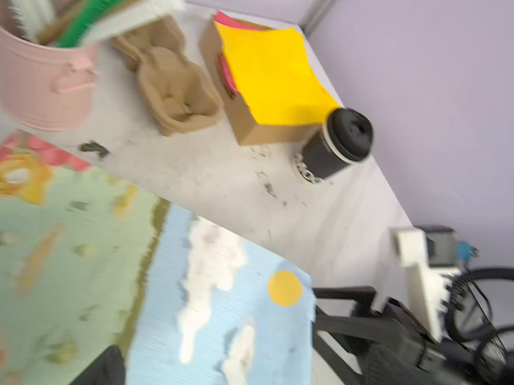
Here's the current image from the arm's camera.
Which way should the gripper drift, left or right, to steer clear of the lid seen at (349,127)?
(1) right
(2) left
(2)
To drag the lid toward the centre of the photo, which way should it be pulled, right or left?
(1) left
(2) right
(1)
